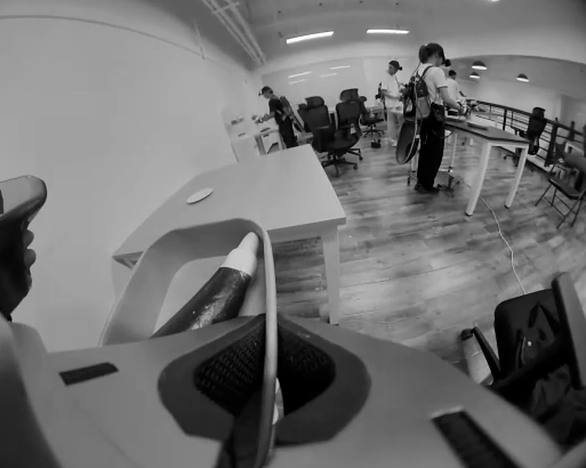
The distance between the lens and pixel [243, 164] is 1.1 meters.
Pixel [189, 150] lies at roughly 1.2 meters from the camera.
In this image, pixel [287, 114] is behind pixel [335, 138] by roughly 0.4 meters.
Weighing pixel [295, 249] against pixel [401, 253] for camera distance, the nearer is pixel [401, 253].
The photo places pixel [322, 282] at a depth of 1.1 meters.
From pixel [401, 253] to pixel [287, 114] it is 3.0 meters.
